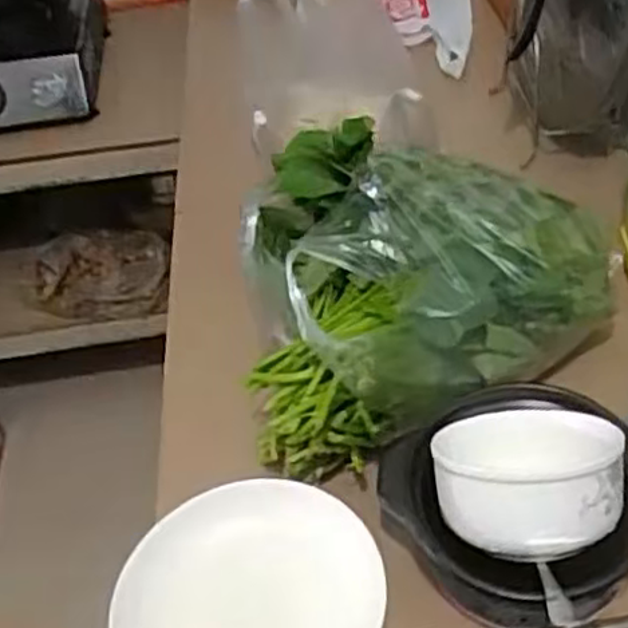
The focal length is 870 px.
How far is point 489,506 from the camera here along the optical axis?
0.518 metres

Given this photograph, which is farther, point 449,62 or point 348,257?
point 449,62

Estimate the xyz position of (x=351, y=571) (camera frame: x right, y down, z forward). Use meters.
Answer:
(0.028, 0.182, 0.623)

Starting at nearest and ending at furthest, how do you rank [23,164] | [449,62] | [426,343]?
[426,343] < [449,62] < [23,164]

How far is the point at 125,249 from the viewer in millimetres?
1561

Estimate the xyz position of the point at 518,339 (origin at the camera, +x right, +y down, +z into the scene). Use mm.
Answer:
(154, 19, 636)

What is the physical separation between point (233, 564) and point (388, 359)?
0.185 m

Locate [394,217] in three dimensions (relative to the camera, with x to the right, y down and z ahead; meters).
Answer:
(0.063, -0.074, 0.659)

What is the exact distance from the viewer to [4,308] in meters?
1.592

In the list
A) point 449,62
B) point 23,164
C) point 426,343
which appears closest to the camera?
point 426,343

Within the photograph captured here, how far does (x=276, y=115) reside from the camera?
3.342 feet

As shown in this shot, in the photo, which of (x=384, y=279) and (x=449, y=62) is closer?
(x=384, y=279)

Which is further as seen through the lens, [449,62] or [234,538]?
[449,62]

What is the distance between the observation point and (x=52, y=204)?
1607 mm

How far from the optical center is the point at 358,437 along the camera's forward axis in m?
0.613

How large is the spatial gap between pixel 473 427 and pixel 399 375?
2.58 inches

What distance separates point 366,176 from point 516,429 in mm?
225

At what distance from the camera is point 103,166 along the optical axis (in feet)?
4.330

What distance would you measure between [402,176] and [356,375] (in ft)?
0.602

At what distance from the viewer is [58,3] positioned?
1409mm

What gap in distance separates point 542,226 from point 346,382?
0.203 metres

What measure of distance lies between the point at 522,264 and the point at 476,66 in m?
0.509

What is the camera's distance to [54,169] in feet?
4.289
